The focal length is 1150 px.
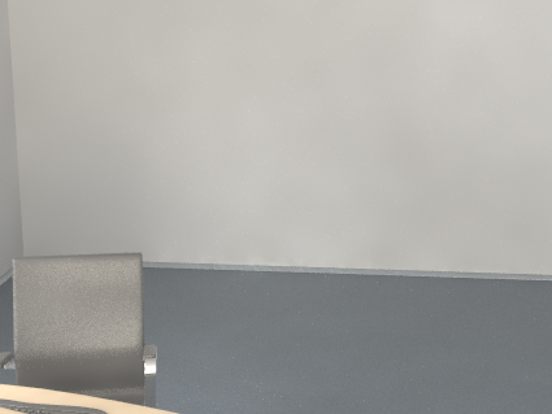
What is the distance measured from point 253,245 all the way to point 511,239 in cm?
171

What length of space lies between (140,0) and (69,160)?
1173 millimetres

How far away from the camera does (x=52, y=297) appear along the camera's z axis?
455 centimetres

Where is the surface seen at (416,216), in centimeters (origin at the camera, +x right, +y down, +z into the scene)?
(92, 6, 755)

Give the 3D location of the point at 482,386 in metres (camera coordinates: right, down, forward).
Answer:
(1.06, 0.92, 5.85)

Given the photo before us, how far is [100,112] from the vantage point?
25.2 feet

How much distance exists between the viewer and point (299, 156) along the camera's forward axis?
7.57 m

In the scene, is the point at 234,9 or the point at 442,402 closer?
the point at 442,402

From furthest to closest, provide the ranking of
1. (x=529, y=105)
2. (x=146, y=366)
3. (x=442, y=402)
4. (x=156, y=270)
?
(x=156, y=270)
(x=529, y=105)
(x=442, y=402)
(x=146, y=366)

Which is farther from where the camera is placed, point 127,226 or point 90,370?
point 127,226

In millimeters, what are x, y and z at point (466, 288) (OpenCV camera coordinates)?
(1229, 529, 7352)

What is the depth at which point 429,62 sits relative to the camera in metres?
7.28

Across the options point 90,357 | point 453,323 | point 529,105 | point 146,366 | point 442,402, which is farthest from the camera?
point 529,105

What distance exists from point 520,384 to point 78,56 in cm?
361

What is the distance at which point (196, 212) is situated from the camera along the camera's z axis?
777 cm

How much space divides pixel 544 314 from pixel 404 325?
88cm

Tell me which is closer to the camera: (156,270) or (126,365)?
(126,365)

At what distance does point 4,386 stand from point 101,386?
0.52m

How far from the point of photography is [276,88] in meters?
7.48

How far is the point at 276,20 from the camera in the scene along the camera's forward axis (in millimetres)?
7366

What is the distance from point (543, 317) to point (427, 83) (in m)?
1.67

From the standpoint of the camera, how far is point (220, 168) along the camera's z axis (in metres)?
7.67

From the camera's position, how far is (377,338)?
654 centimetres
